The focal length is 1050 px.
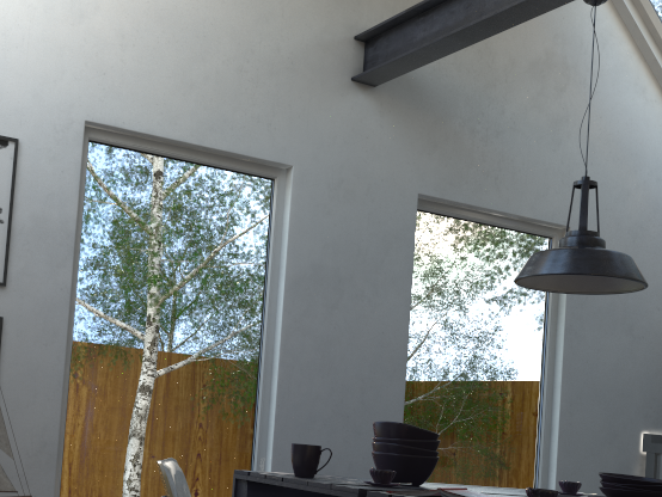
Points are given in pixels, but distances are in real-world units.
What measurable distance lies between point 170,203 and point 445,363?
1611 mm

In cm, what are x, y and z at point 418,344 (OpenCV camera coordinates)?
(42, 47, 511)

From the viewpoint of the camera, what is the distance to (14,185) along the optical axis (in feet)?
13.3

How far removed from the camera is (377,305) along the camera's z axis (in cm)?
491

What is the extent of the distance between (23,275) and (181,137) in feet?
3.02

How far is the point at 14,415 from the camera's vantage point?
3.92 m

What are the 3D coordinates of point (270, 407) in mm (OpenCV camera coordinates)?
(-270, 706, 4594)

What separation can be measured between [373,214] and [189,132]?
984 millimetres

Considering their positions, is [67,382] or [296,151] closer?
[67,382]

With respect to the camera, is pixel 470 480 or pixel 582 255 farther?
pixel 470 480

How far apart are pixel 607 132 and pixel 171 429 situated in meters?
2.94

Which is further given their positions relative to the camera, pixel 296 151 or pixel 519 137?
pixel 519 137

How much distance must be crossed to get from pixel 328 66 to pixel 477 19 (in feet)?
2.87

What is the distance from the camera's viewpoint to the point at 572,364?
18.2ft

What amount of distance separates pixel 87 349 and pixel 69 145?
0.83 meters

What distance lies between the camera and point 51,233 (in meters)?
4.10

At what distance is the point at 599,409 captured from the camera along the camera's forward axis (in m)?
5.61

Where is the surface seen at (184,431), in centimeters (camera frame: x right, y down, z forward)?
(-63, 79, 441)

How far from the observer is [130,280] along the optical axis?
4.36 meters

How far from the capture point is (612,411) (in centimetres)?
566

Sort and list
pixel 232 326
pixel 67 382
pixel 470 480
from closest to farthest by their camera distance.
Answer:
pixel 67 382, pixel 232 326, pixel 470 480

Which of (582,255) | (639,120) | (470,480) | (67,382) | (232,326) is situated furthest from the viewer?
(639,120)

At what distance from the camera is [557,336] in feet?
18.3
